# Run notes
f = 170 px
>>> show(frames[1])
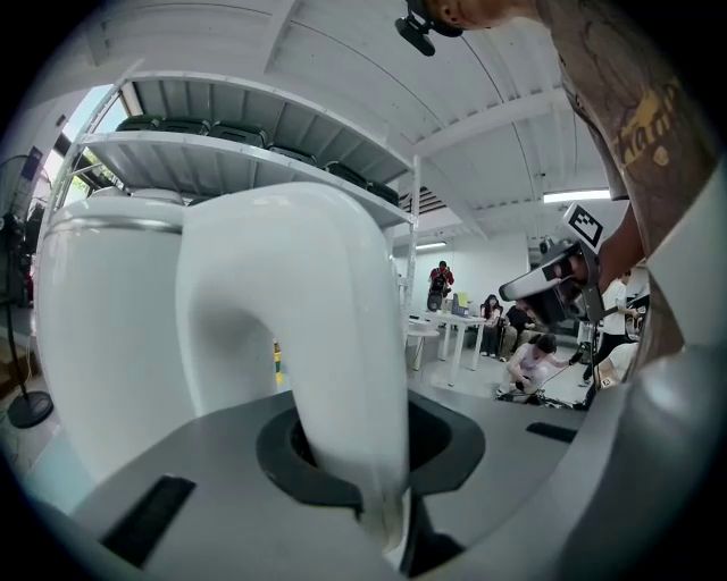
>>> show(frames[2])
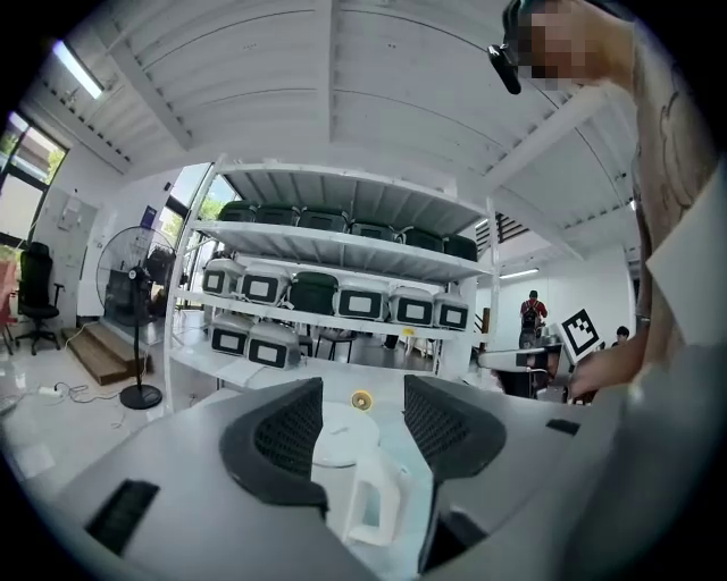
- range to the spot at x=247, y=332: 98cm
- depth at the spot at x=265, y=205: 96cm
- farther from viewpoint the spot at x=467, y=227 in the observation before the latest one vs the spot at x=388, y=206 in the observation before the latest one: the spot at x=467, y=227 in the observation before the latest one
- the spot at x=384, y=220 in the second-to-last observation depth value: 115cm
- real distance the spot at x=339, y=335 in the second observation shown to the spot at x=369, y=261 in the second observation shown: 141cm
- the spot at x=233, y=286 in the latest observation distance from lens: 95cm
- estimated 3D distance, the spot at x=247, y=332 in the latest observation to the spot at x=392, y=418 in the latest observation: 99cm
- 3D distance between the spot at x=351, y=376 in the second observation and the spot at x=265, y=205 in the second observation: 127cm
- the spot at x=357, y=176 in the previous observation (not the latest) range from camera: 94cm
